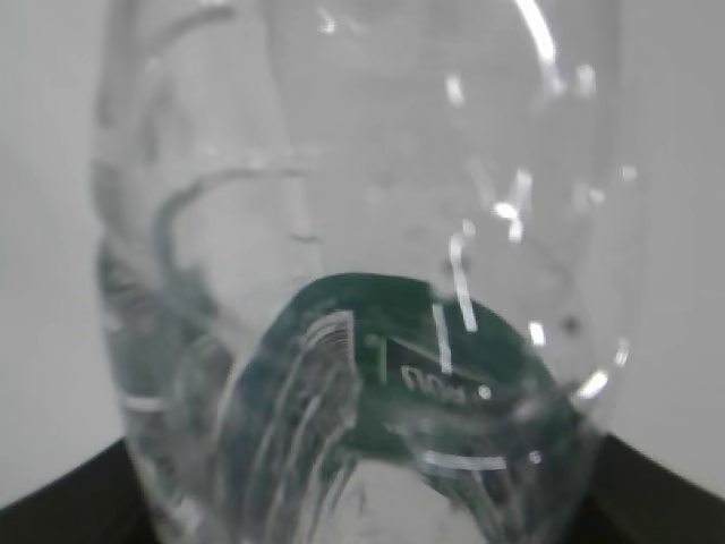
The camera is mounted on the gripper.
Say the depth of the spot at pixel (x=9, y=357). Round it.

30 centimeters

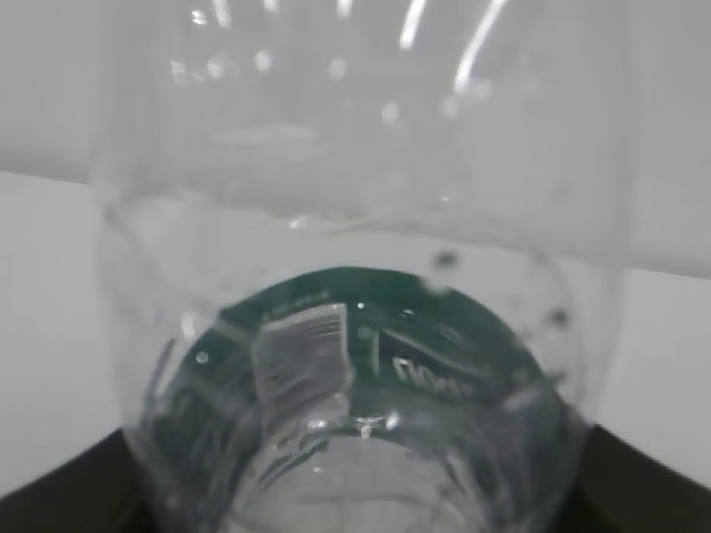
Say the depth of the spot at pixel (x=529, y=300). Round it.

29 centimeters

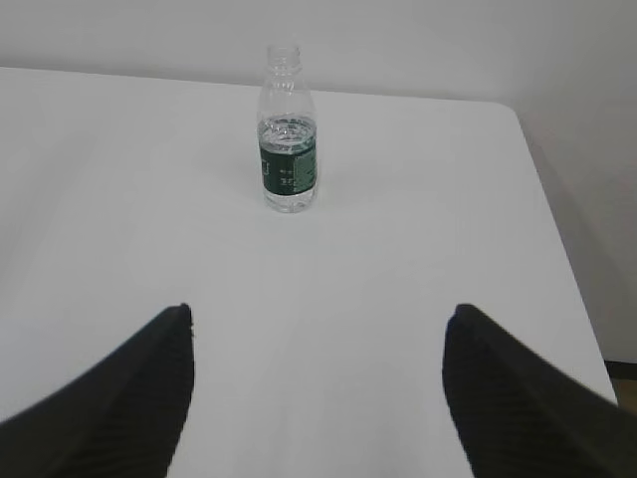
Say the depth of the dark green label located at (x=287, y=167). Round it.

49 centimeters

